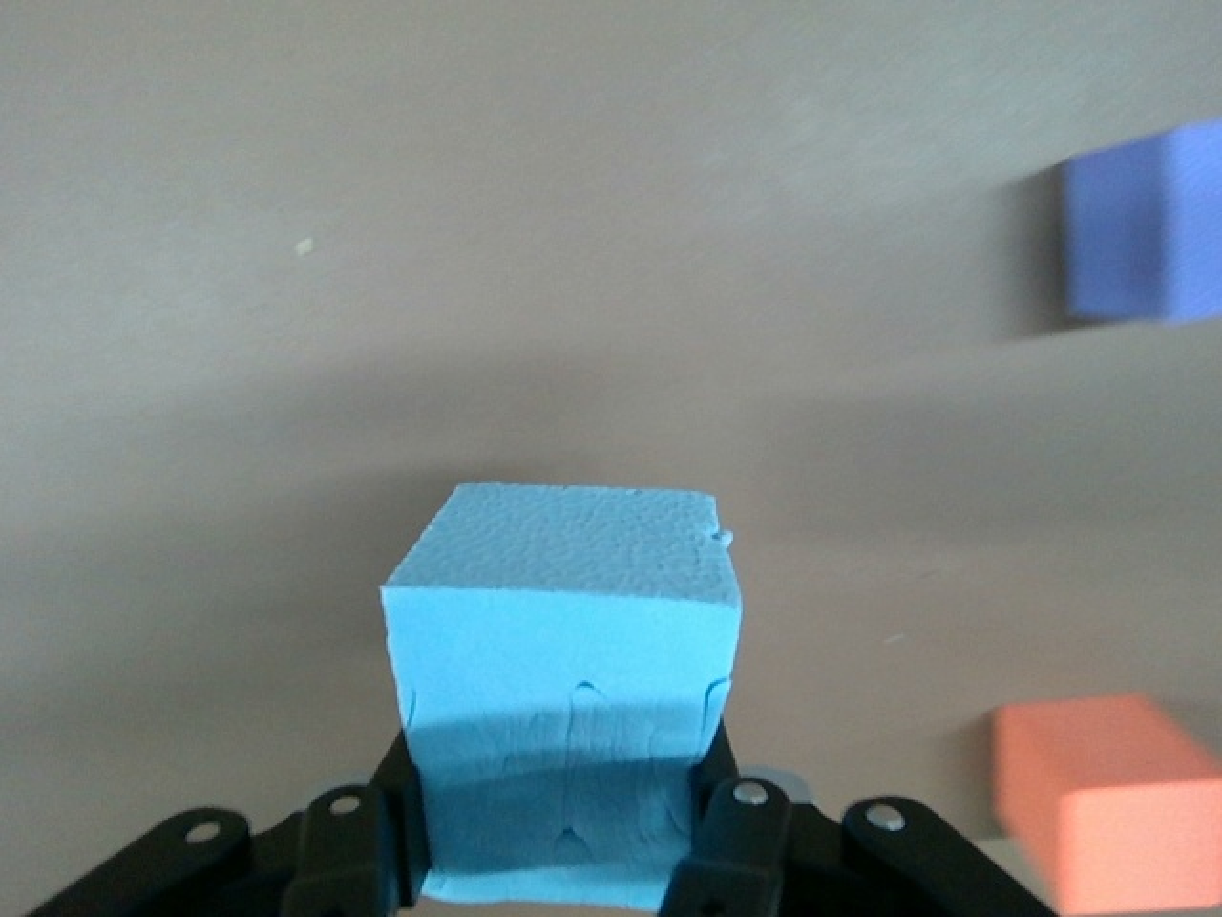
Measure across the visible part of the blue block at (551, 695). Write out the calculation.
Actual size ≈ 5.3 cm
Endpoints: (398, 690), (724, 701)
Size in pixels = √((724 − 398)² + (701 − 690)²) = 326 px
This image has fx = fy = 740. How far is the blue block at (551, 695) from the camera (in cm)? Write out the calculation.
Distance from the camera = focal length × actual size ÷ size in pixels = 740 × 5.3 ÷ 326 = 12.0 cm
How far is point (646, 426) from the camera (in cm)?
31.5
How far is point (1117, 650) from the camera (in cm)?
33.1
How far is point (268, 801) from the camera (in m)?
0.376
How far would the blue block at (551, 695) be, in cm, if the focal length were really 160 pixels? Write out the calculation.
Distance from the camera = focal length × actual size ÷ size in pixels = 160 × 5.3 ÷ 326 = 2.6 cm
